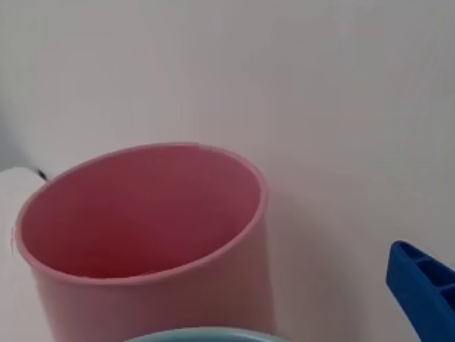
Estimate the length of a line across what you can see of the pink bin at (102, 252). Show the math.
Physical span ≈ 13.7 cm
Opposite edges: (32, 266), (263, 230)
Span in pixels = √((263 - 32)² + (266 - 230)²) = 234 px
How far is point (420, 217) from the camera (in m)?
0.355
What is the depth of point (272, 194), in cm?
46.5
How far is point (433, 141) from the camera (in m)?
0.328
